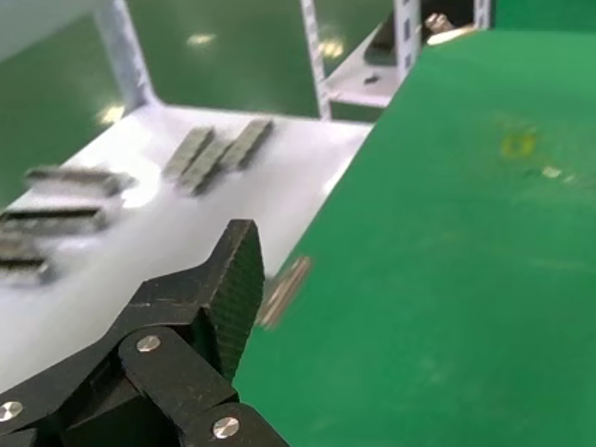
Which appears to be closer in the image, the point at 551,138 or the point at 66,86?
the point at 551,138

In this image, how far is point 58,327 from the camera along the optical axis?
1.998ft

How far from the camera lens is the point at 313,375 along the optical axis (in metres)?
0.42

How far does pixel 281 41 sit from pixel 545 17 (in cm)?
172.4

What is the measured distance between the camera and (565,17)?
1193mm

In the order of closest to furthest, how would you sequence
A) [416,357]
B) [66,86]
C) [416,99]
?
[416,357] → [416,99] → [66,86]

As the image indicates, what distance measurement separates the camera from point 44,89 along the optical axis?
2821 millimetres

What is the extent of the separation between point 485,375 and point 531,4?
104.5 cm

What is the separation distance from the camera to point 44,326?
0.61m

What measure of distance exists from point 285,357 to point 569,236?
0.25 meters

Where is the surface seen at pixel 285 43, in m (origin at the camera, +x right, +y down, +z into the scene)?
(-0.048, -0.806, 2.759)

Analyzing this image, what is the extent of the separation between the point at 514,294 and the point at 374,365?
0.398 feet

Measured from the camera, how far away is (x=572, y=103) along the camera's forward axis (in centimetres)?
63.6

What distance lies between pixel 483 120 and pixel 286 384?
36.8cm

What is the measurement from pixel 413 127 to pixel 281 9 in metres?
2.64

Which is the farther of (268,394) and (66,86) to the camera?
(66,86)

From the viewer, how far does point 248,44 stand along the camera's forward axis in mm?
2790

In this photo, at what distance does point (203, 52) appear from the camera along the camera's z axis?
277.8cm

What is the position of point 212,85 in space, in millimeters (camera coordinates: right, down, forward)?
(-328, -551, 2517)

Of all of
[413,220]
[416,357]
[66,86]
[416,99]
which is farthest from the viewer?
[66,86]

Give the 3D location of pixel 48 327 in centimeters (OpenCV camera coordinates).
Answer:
(-22.0, 9.4, 61.0)

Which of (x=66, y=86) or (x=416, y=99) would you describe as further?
(x=66, y=86)

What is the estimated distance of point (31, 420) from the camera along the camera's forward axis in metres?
0.10
